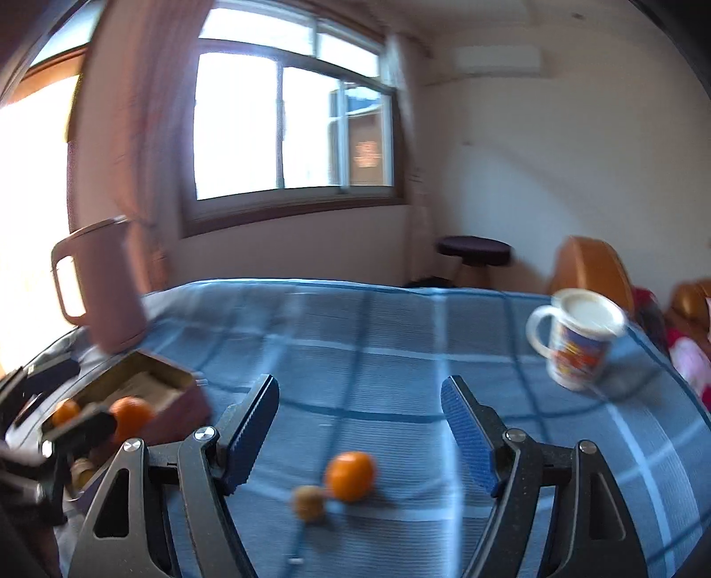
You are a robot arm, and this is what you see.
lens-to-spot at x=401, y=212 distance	2.23 m
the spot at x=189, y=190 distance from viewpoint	0.96 m
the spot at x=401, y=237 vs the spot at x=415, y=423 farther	the spot at x=401, y=237
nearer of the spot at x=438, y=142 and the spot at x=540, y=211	the spot at x=540, y=211
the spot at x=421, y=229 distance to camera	2.28 m
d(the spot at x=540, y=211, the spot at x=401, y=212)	1.21 m
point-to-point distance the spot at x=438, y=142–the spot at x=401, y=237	1.00 m
